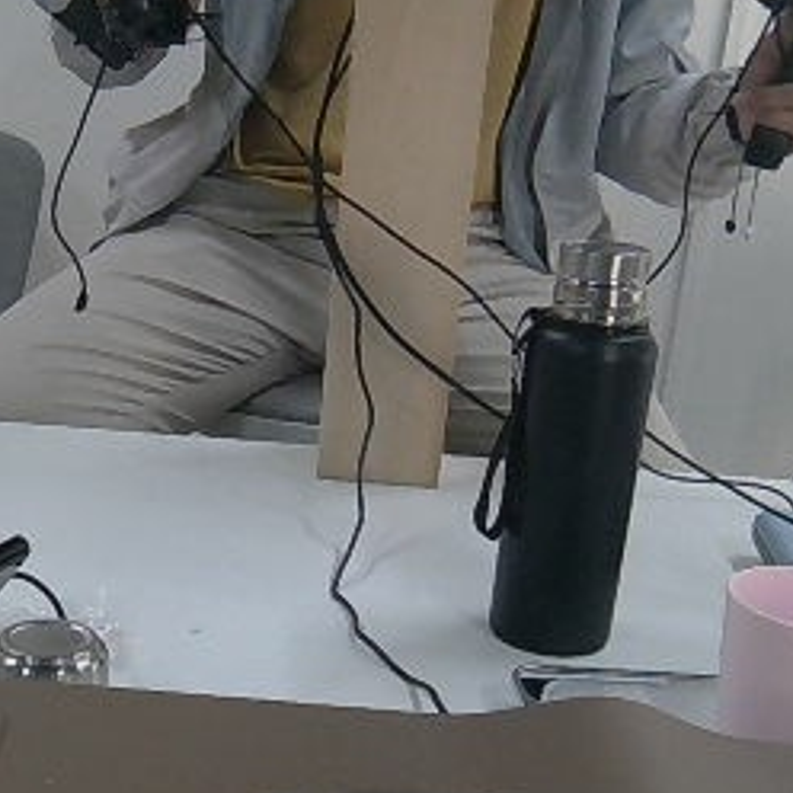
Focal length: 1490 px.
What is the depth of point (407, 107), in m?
1.035
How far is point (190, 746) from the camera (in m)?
0.508
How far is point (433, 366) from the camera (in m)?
1.098
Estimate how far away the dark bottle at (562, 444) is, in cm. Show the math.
Actual size ≈ 7.1 cm
Opposite edges: (510, 436), (639, 458)
Apparent size = √((639 - 510)² + (458 - 436)²) = 131 px
Depth = focal length × actual size / apparent size = 1490 × 7.1 / 131 = 80.8 cm
